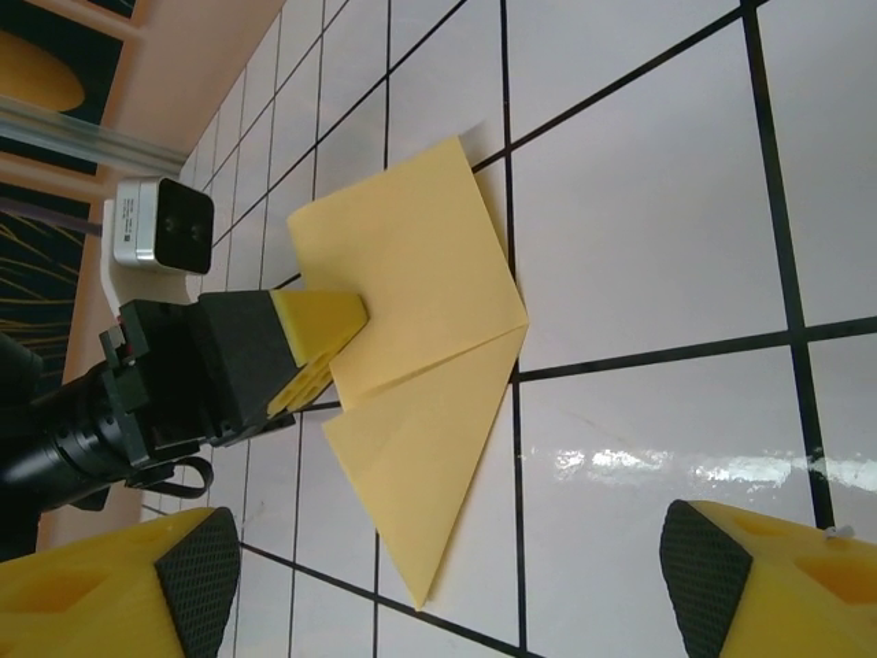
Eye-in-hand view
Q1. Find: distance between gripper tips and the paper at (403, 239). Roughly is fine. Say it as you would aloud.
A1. One hundred seventy-seven millimetres.

